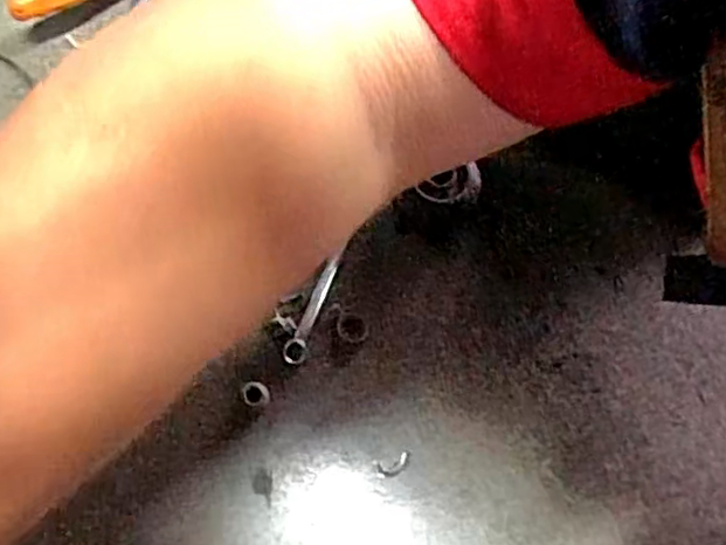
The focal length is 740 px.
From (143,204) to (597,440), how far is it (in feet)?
1.995

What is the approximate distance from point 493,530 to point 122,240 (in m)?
0.566

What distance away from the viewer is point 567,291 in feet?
2.323

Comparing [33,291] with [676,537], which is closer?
[33,291]

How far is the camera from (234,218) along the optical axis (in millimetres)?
179

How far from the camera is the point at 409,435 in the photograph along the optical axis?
67.8 cm

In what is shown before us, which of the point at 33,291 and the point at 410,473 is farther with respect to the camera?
the point at 410,473

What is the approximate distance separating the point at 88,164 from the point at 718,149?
18.9 centimetres

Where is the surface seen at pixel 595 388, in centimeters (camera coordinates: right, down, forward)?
(20.9, 10.3, 70.2)

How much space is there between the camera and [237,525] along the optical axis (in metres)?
0.645

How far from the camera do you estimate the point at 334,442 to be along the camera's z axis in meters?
0.670

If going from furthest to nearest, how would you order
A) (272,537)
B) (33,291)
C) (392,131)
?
1. (272,537)
2. (392,131)
3. (33,291)

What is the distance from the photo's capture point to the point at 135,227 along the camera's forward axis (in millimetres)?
164

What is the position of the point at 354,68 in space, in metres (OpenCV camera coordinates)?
(-0.002, -0.052, 0.185)

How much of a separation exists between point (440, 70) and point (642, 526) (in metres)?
0.587

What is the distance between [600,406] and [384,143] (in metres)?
0.557

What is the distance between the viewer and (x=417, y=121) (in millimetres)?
202

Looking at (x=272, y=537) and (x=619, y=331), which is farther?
(x=619, y=331)

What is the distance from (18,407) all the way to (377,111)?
113mm

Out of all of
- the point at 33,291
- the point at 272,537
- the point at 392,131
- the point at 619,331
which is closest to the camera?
the point at 33,291

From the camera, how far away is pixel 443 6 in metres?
0.178

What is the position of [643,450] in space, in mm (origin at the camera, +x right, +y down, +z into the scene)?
(245, 154, 691)

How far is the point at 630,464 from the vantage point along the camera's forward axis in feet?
2.252
